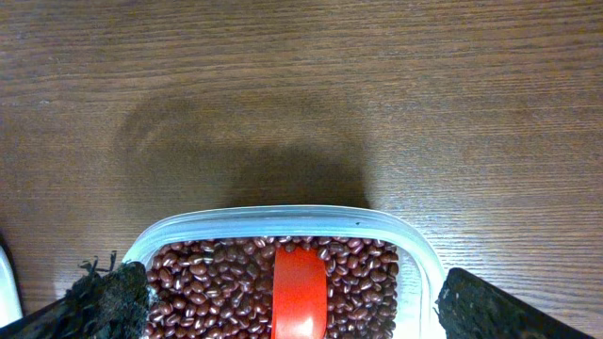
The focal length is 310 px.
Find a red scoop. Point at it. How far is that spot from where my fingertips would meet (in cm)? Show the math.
Where the fingertips would meet: at (298, 280), depth ≈ 9.5 cm
Red scoop: at (300, 274), depth ≈ 16.2 cm
Ahead = object depth - fingertip depth = 16.2 - 9.5 = 6.7 cm
Right of the fingertips ≈ 0.1 cm
Down from the fingertips ≈ 2.1 cm
Total distance = √(ahead² + right² + down²) = √(6.7² + 0.1² + 2.1²) = 7.0 cm
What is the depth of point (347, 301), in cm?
17.7
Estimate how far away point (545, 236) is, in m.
0.208
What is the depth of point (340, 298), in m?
0.176
